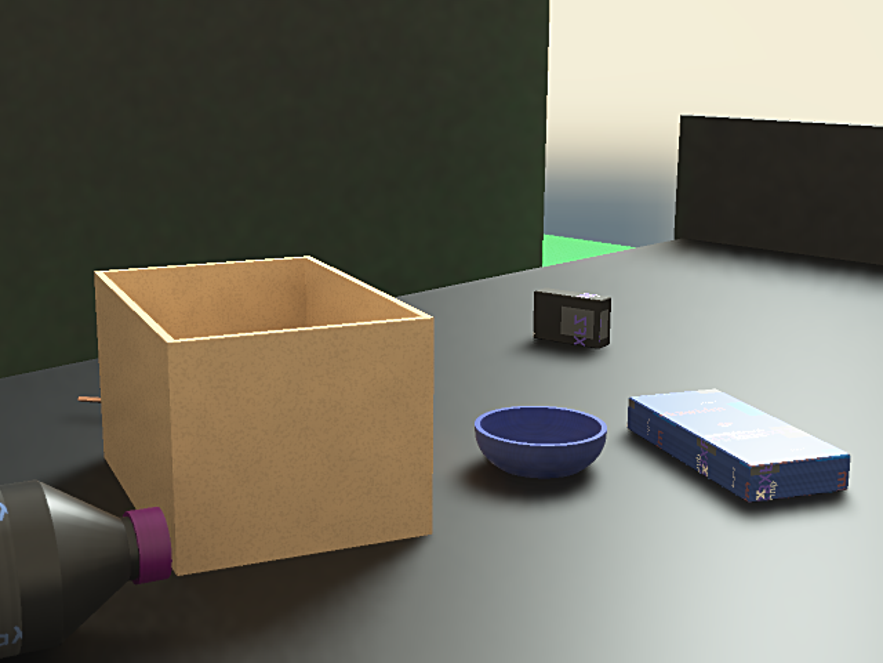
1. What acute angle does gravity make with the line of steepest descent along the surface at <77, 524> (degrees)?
41
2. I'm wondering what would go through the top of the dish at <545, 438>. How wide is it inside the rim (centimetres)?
6.8
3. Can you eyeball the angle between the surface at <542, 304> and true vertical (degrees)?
0
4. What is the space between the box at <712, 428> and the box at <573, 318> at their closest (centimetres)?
18.5
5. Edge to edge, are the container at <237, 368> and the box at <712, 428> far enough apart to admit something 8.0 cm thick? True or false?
True.
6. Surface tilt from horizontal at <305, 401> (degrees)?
90
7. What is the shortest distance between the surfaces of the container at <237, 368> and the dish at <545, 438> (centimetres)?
6.2
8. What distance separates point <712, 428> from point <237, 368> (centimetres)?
29.4
